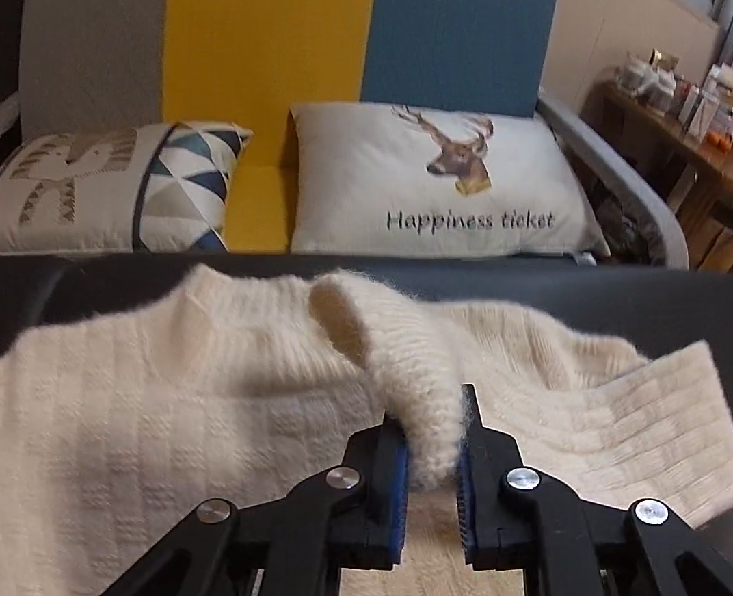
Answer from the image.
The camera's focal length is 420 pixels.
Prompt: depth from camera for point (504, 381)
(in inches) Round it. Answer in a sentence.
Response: In this image, the depth of point (504, 381) is roughly 10 in.

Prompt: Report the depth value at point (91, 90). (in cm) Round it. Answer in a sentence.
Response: Point (91, 90) lies at roughly 62 cm from the camera.

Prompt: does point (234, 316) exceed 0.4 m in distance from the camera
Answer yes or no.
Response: no

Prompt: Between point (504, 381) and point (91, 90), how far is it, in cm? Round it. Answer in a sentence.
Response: distance from point (91, 90) to point (504, 381) is roughly 86 cm

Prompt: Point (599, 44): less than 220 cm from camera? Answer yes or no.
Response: yes

